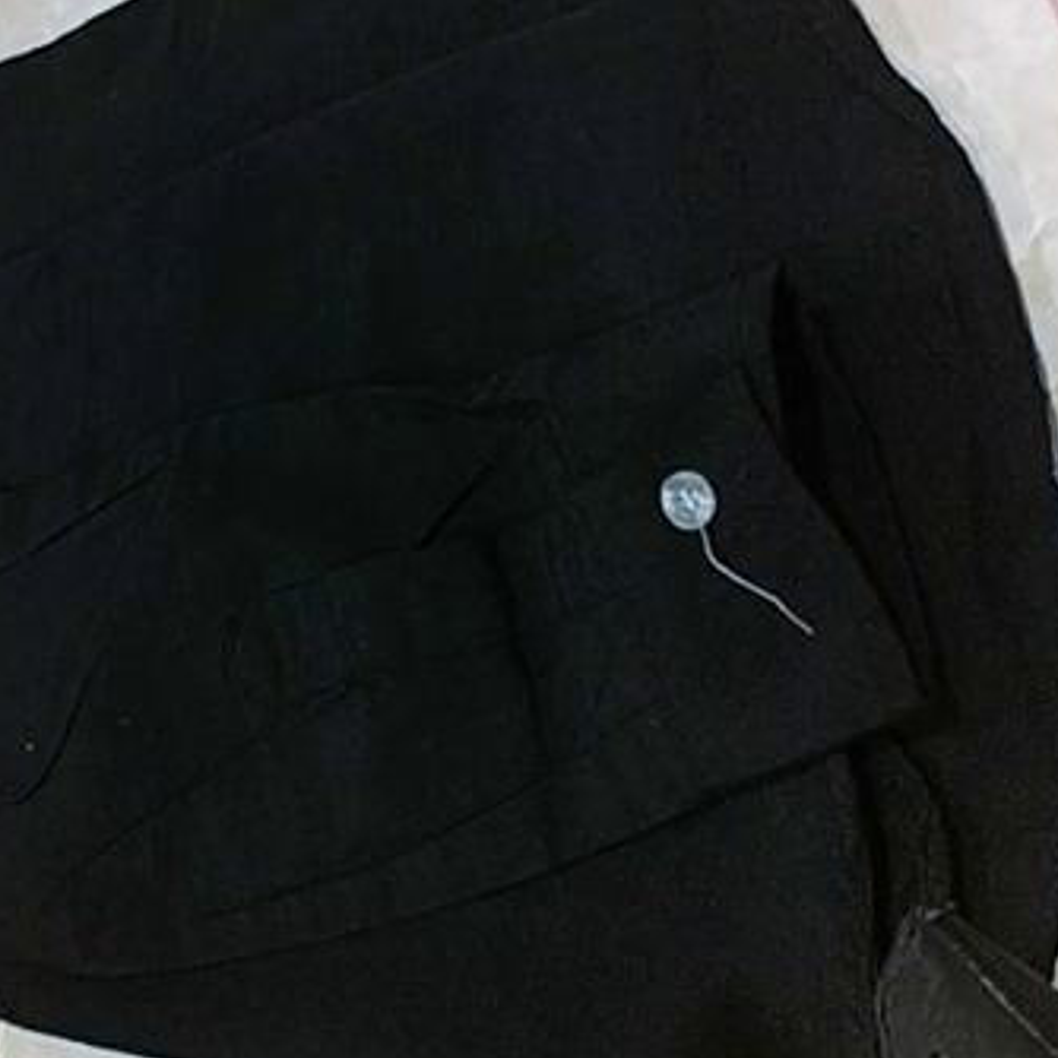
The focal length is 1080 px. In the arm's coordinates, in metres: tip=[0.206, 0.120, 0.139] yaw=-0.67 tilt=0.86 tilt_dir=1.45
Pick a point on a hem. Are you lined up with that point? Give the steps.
Hem: at (454, 1002)
Going straight down, the gripper lands at: (757, 854)
Gap right in the image ≈ -0.072 m
Gap up in the image ≈ -0.035 m
Image right, in the arm's axes = (cos(yaw), sin(yaw)) = (cos(-0.67), sin(-0.67)) = (0.784, -0.621)
Image up, in the arm's axes = (-sin(yaw), cos(yaw)) = (0.621, 0.784)
Move = gap right * image right + gap up * image up = -0.072 * (0.784, -0.621) + (-0.035) * (0.621, 0.784) = (-0.078, 0.017) m
Goal = tip + move = (0.206, 0.120) + (-0.078, 0.017) = (0.128, 0.137) m
Length of the move = sqrt((-0.078)^2 + 0.017^2) = 0.080 m
Lined up (within 0.02 m)? 0.080 >= 0.02, so no
